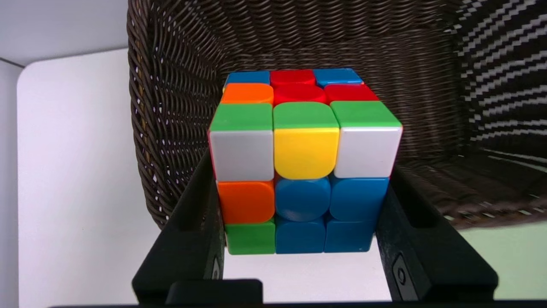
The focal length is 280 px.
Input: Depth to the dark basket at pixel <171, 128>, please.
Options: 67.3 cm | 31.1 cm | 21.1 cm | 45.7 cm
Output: 21.1 cm
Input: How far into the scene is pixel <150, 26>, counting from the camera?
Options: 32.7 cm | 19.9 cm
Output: 19.9 cm
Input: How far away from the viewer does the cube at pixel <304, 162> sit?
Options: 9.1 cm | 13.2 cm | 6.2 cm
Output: 9.1 cm
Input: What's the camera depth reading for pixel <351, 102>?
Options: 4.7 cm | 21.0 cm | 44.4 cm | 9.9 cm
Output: 9.9 cm
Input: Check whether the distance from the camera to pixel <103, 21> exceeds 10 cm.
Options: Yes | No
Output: Yes
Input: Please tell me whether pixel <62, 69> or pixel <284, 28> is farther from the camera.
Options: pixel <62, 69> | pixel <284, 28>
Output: pixel <62, 69>
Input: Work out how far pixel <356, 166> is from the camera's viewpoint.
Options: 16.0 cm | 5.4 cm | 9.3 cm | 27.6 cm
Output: 9.3 cm
